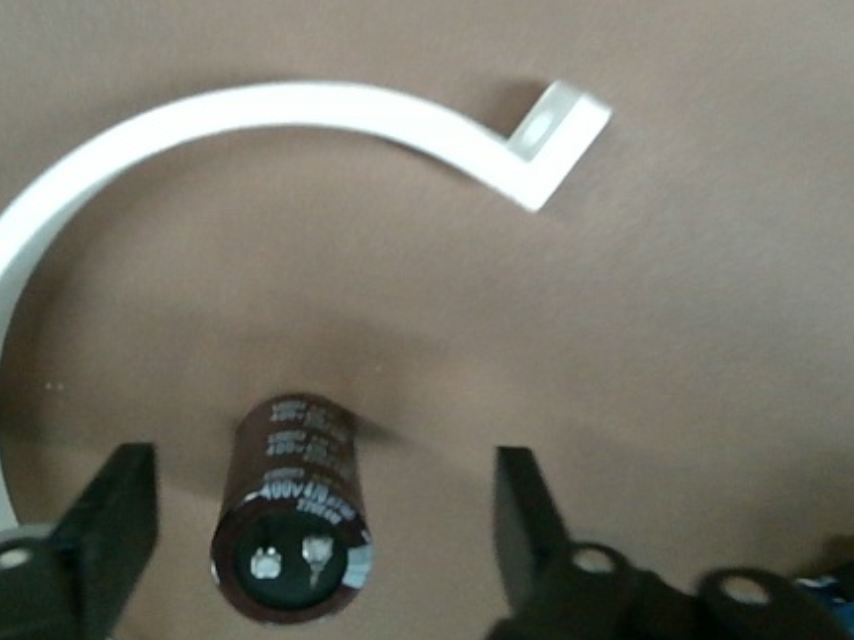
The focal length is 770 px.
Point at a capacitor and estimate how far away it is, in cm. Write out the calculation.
Pixel: (295, 508)
Edges: (222, 507), (362, 507)
Span in pixels = 362 - 222 = 140 px
Actual span: about 2.6 cm
Depth = focal length * actual span / span in pixels = 770 * 2.6 / 140 = 14.3 cm
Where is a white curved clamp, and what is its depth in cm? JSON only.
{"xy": [105, 160], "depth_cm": 14.5}
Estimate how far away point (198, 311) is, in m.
0.177
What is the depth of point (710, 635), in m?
0.100
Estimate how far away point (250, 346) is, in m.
0.179
